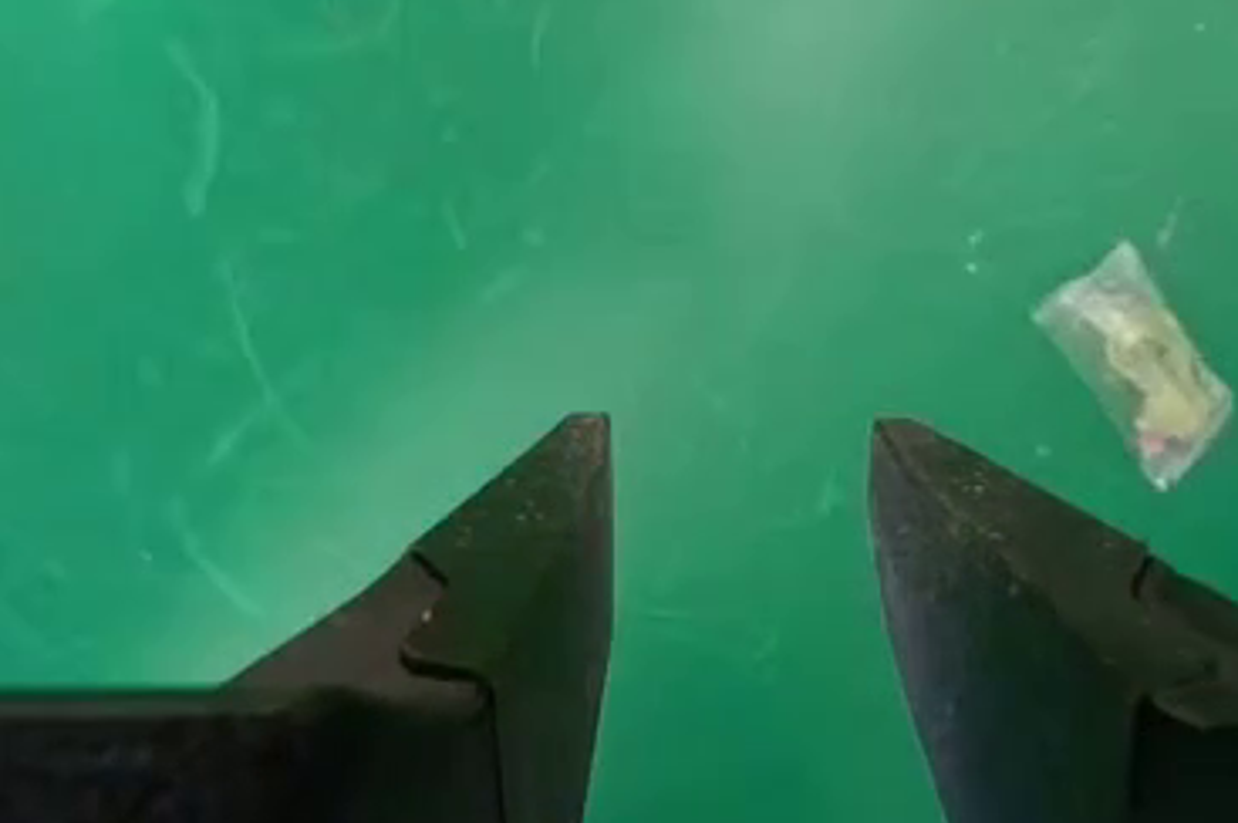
Question: Jaw opening for the candy? Reply in plain English.
Answer: I'd put it at 3.6 centimeters.

